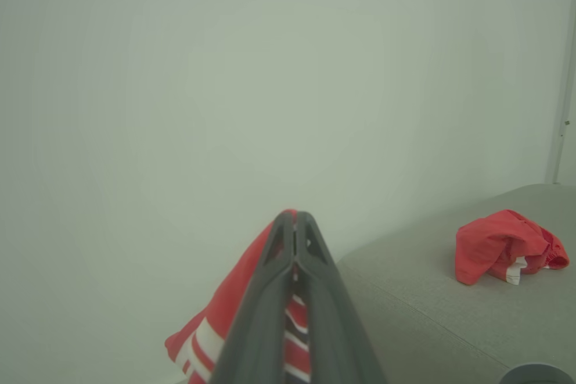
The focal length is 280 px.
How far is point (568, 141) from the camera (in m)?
1.29
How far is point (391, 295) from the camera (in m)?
0.55
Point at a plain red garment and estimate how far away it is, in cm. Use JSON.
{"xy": [499, 247], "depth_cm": 48.0}
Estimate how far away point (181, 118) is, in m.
0.56
